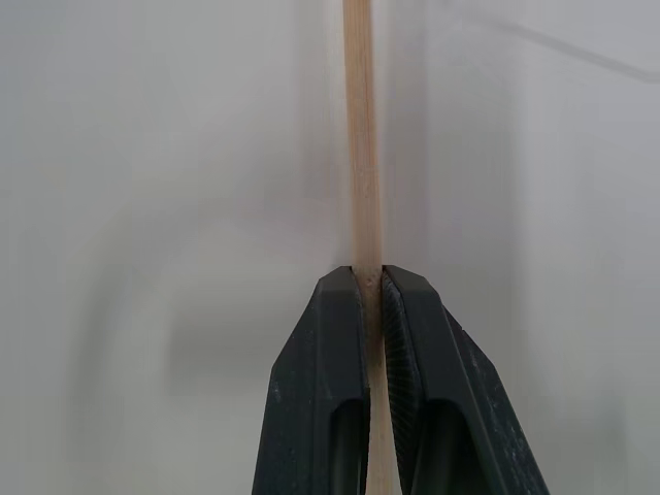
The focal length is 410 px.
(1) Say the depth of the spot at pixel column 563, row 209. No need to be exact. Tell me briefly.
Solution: Estimated at 114 mm.
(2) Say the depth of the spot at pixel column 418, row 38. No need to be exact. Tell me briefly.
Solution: Estimated at 113 mm.
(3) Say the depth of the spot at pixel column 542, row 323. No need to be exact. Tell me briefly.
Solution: Estimated at 108 mm.
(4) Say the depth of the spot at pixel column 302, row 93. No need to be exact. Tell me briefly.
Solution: Estimated at 109 mm.
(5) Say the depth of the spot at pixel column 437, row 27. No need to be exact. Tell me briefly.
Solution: Estimated at 114 mm.
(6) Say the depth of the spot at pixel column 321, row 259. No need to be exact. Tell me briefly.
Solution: Estimated at 104 mm.
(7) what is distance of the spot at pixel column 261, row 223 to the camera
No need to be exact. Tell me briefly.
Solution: About 105 mm from the camera.
